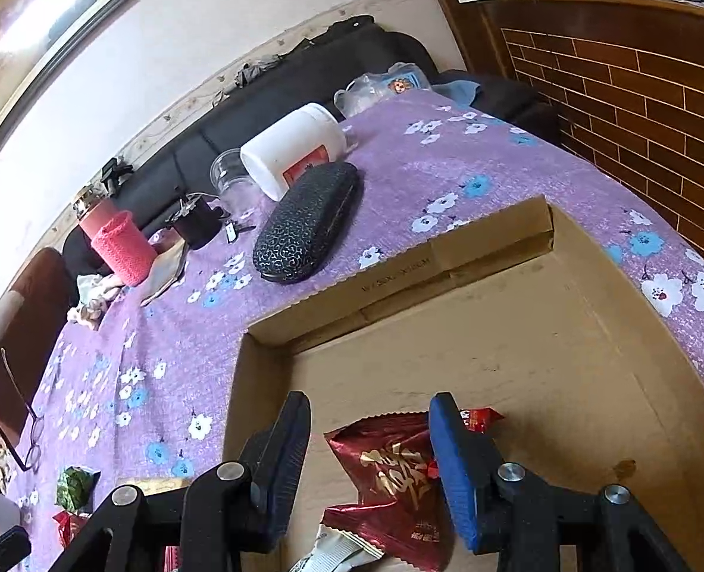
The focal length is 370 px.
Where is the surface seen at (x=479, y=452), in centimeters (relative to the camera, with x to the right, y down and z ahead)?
(3.2, 4.2, 8.1)

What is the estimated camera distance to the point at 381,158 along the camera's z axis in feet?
1.250

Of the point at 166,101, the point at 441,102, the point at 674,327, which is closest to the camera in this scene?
the point at 674,327

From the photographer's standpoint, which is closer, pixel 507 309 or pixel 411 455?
pixel 411 455

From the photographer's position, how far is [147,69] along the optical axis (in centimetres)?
122.0

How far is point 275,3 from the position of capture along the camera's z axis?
119.7 cm

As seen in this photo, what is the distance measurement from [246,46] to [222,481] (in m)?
1.685

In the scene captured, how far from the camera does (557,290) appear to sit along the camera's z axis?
0.602ft

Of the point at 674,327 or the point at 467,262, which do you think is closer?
the point at 674,327

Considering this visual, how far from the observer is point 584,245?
0.526ft

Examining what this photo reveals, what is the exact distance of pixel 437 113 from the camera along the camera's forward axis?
0.400 metres

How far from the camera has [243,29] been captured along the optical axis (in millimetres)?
1237

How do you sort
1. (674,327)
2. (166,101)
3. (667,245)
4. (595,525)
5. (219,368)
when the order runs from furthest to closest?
1. (166,101)
2. (219,368)
3. (667,245)
4. (674,327)
5. (595,525)

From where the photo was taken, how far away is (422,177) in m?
0.316

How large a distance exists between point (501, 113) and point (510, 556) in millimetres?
1067

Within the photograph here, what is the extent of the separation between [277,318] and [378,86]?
1024mm

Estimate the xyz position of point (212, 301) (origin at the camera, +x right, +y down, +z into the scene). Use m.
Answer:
(-0.143, 0.015, 0.356)

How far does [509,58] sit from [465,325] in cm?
121.0

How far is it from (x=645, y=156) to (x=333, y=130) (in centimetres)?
72.1

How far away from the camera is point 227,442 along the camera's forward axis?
6.77 inches

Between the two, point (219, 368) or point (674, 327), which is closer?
point (674, 327)

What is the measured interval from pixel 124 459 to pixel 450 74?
1.451 meters

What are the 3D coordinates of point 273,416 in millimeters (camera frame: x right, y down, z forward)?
(-48, 79, 208)
